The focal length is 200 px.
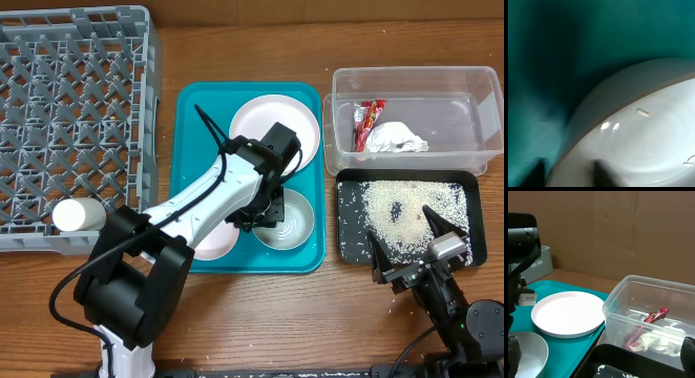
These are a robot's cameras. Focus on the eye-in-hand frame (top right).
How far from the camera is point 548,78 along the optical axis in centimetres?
9.7

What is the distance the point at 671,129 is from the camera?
12.1cm

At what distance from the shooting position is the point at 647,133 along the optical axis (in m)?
0.12

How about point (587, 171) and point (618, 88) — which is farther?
point (587, 171)

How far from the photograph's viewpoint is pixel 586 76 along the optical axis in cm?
10.1

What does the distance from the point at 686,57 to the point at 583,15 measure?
0.06 meters

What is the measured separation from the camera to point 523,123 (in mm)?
106

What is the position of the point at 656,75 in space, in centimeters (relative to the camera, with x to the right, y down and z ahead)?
(2.4, -0.8, 9.3)

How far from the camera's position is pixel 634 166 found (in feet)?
0.43

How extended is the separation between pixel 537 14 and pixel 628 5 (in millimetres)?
41

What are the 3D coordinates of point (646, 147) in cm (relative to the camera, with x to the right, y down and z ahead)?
(2.7, 3.3, 12.5)

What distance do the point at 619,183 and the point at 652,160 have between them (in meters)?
0.03

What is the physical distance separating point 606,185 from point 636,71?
5.4 centimetres

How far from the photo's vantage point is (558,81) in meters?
0.10

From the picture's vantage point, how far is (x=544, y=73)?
9.6cm

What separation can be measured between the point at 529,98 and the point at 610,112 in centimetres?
4.4

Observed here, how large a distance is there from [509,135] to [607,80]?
65 millimetres

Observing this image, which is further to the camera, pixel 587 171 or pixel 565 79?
pixel 587 171

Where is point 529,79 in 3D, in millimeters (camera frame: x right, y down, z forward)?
(-37, -7, 96)

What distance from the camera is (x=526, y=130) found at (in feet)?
0.36
